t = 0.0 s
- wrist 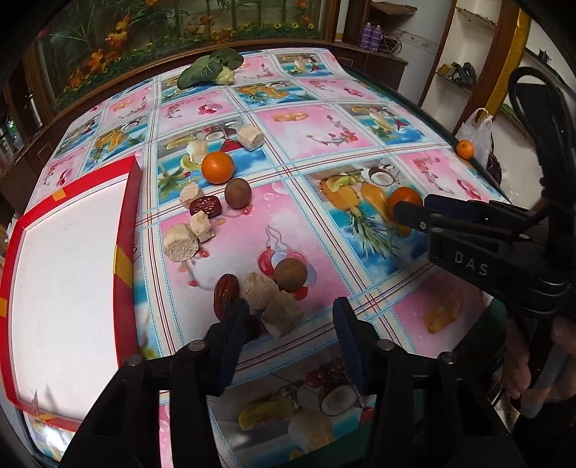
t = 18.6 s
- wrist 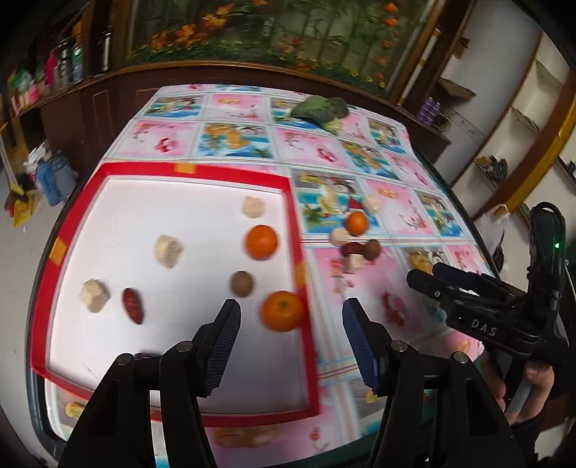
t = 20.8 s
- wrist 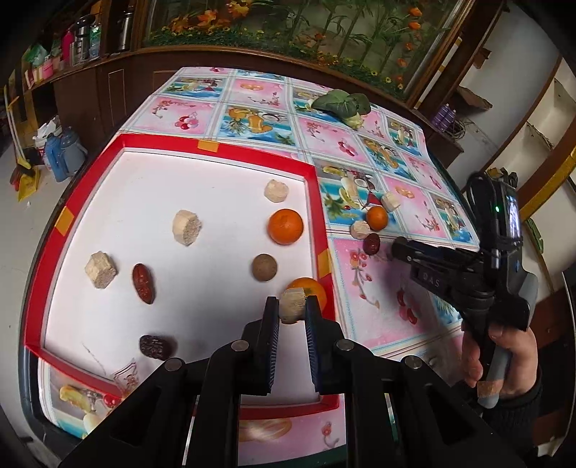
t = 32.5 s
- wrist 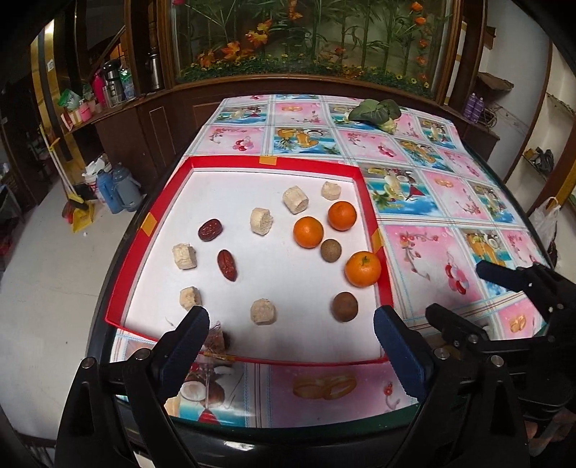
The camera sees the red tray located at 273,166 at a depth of 30.7 centimeters.
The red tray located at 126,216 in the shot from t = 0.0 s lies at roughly 13.0 centimeters from the camera.
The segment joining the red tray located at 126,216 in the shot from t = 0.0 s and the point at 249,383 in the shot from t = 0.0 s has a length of 14.2 centimeters.
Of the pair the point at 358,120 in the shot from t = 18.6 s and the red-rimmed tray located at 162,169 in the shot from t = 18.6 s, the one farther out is the point at 358,120 in the shot from t = 18.6 s.
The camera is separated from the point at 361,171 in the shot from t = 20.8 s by 34.7 centimeters.
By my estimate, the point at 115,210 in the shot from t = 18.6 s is 19.8 centimeters from the camera.
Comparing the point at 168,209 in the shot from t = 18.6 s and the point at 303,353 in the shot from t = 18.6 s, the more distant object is the point at 168,209 in the shot from t = 18.6 s.
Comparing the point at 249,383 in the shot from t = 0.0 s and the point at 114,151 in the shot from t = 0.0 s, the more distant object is the point at 114,151 in the shot from t = 0.0 s.
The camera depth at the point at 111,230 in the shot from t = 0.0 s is 14.2 centimeters.
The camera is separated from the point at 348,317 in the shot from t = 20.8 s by 20.1 centimeters.
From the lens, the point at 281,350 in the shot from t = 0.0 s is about 11.3 centimeters away.
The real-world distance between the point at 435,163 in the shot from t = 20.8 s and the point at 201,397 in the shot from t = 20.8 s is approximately 78.2 centimeters.
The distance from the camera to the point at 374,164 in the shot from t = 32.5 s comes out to 36.0 centimeters.
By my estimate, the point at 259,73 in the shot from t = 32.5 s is 100.1 centimeters from the camera.
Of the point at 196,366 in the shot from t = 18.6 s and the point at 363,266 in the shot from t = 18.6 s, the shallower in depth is the point at 196,366 in the shot from t = 18.6 s.
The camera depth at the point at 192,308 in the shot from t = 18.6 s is 17.2 centimeters.
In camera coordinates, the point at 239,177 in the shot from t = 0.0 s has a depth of 17.6 centimeters.
